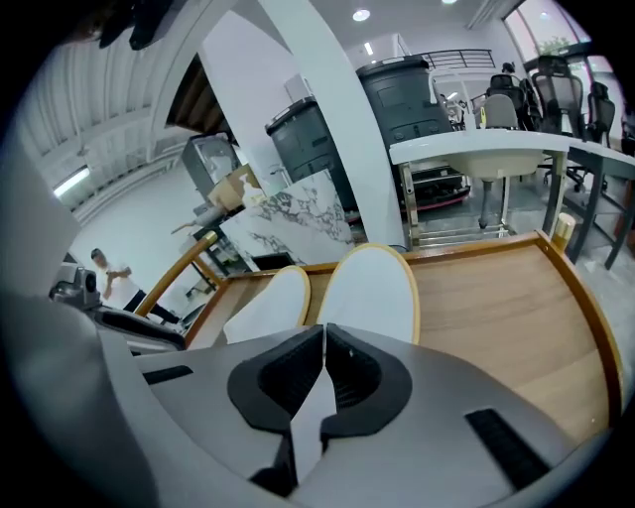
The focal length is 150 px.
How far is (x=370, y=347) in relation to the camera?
0.073 meters

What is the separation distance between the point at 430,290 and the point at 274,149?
1633 mm

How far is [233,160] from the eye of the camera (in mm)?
1687

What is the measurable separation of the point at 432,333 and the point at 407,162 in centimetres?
46.8

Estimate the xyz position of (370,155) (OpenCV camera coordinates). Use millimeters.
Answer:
(214, -461, 616)

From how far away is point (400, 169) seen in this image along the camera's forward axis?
1.351 ft

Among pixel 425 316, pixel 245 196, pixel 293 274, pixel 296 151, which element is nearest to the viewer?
pixel 425 316

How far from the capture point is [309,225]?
0.566 metres

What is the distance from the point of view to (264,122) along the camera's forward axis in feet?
3.704

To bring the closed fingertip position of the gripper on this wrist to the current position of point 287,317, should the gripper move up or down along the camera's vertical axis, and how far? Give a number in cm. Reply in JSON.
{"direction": "down", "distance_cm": 3.5}

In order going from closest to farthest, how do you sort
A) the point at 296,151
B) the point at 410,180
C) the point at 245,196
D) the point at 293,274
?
the point at 293,274 < the point at 410,180 < the point at 245,196 < the point at 296,151

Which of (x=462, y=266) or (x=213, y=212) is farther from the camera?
(x=213, y=212)

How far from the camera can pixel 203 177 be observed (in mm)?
1492

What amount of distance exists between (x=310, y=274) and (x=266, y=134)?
157.3 centimetres

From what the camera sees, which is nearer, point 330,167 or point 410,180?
point 410,180

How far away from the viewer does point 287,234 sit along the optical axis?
51.8 cm

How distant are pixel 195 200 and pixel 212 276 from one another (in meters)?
3.666

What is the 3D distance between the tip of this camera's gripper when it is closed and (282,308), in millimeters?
116

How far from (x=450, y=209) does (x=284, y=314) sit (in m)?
1.193

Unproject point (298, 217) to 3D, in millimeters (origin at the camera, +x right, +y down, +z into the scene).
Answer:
(-95, -124, 513)

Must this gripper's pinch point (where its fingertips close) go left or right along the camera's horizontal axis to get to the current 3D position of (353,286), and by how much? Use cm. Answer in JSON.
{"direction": "right", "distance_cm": 3.8}

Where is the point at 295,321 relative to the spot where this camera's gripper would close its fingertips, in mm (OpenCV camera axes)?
(-32, 36, 75)

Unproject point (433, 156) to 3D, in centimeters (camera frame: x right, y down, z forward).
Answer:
(31.5, -28.3, 33.5)

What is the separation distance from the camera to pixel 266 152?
3.814ft

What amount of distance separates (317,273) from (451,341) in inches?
7.72

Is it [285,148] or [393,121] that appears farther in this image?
[285,148]

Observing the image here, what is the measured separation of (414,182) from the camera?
754mm
